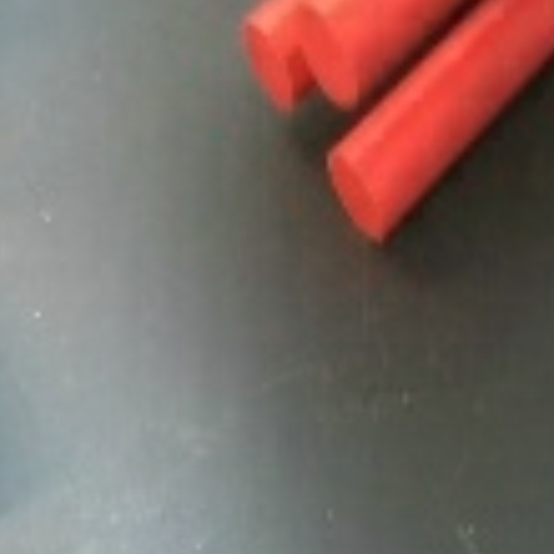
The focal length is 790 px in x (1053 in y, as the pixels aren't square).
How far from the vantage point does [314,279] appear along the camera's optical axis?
0.500 ft

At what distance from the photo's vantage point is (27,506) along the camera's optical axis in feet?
0.458

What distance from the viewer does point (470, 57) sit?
14.5 centimetres

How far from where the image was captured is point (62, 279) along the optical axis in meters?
0.155

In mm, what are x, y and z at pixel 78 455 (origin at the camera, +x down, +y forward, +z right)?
(22, 142, -32)

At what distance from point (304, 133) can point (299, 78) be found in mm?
17

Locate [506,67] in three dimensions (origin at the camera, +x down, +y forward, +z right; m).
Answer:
(-0.031, 0.148, 0.045)

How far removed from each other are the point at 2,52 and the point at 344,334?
0.296ft

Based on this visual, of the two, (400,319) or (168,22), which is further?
(168,22)

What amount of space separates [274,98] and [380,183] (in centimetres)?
2.8

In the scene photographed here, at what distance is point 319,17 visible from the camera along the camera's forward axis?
0.124 m

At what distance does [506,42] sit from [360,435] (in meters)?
0.063

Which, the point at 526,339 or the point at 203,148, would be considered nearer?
the point at 526,339

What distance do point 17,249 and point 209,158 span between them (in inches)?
1.49

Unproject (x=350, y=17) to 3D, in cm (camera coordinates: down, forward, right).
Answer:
(-3.1, 12.4, 1.2)

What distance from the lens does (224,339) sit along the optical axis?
5.85 inches

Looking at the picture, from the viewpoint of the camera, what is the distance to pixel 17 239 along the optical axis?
6.28 inches

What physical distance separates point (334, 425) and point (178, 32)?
7.8 cm

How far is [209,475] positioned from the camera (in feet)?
0.456

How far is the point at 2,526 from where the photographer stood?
13.9 centimetres
